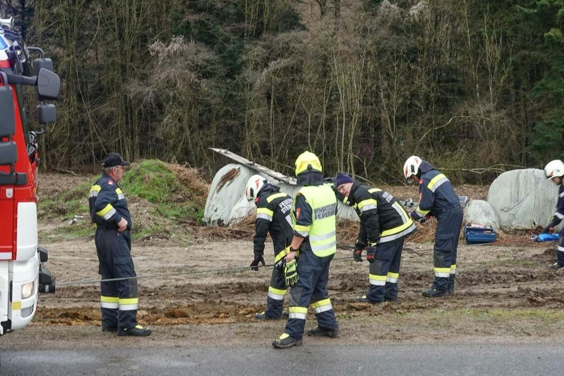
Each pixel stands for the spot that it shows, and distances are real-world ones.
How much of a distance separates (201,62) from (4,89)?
22.7 m

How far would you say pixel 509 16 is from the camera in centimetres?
2929

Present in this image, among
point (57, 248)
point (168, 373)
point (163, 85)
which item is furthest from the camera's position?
point (163, 85)

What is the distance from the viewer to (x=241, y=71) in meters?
29.4

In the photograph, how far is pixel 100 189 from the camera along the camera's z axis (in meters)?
8.85

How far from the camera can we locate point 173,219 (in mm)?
18332

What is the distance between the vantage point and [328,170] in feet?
95.4

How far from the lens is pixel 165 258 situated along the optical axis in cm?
1523

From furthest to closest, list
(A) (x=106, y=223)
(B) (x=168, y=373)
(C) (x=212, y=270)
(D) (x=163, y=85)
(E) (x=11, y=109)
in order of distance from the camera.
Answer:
(D) (x=163, y=85), (C) (x=212, y=270), (A) (x=106, y=223), (B) (x=168, y=373), (E) (x=11, y=109)

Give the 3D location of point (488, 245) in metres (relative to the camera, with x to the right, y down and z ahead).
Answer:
(4.22, 1.18, 16.00)

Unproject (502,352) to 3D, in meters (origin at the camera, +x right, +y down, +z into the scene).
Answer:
(2.28, 1.70, 8.02)

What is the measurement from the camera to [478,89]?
2981 cm

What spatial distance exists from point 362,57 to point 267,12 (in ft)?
13.7

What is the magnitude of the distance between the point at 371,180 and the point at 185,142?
22.9ft

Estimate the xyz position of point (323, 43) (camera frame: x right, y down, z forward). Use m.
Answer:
(1.48, -5.07, 27.94)

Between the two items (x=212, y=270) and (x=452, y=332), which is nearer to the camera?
(x=452, y=332)

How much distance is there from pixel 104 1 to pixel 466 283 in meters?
21.3

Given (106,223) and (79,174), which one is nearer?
(106,223)

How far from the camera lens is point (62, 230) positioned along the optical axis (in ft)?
59.2

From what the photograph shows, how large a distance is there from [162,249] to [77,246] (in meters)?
1.84

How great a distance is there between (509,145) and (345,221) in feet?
46.5

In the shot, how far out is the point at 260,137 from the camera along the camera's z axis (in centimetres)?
2908

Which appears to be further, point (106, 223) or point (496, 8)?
point (496, 8)
